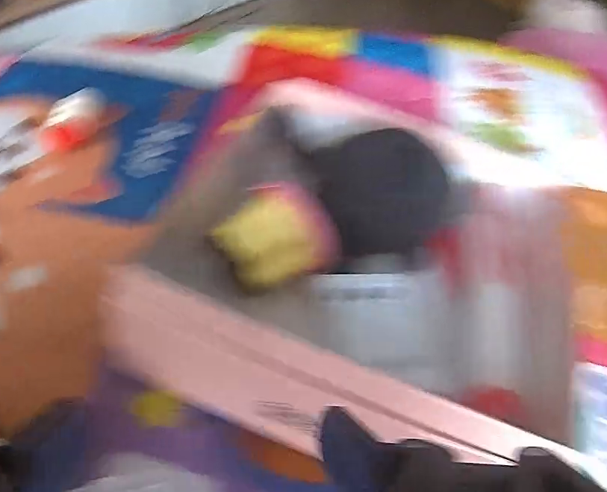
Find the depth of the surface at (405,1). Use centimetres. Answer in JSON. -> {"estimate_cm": 244.4}
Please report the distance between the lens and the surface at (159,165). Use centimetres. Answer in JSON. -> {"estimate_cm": 36.8}
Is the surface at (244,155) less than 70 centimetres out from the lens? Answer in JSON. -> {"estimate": true}
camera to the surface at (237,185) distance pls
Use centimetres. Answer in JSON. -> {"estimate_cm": 30.2}
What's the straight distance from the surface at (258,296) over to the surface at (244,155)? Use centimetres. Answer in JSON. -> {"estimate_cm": 8.0}
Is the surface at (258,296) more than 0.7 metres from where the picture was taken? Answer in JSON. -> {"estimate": false}
